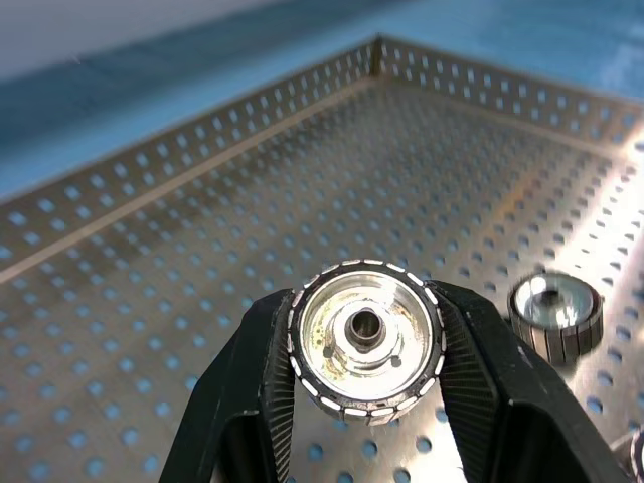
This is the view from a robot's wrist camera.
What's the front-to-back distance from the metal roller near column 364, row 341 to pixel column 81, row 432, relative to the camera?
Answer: 8.3 centimeters.
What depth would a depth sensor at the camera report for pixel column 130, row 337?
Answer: That's 20.7 centimeters.
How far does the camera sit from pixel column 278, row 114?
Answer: Its depth is about 34.4 centimeters.
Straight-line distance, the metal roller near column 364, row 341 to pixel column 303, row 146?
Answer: approx 26.6 centimeters
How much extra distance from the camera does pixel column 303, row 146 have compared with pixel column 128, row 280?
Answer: Around 10.1 centimeters deeper.
